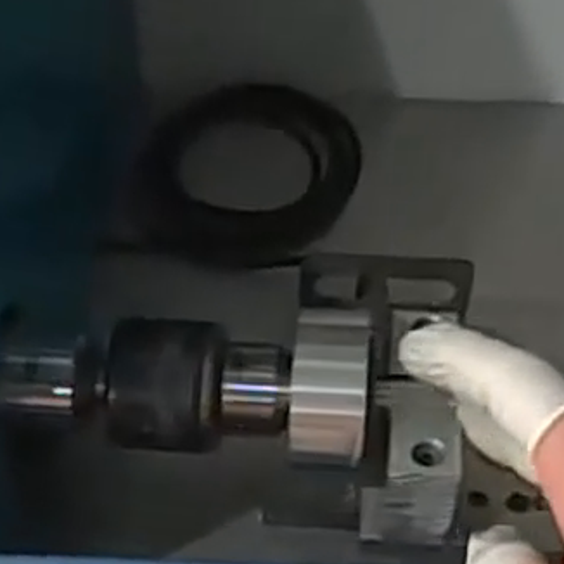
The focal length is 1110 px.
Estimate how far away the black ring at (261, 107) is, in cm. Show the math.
Opposite edges: (133, 173), (360, 173)
True size ≈ 10.4 cm
Apparent size = 360 - 133 = 227 px
Distance from the camera = focal length * true size / apparent size = 1110 * 10.4 / 227 = 50.9 cm
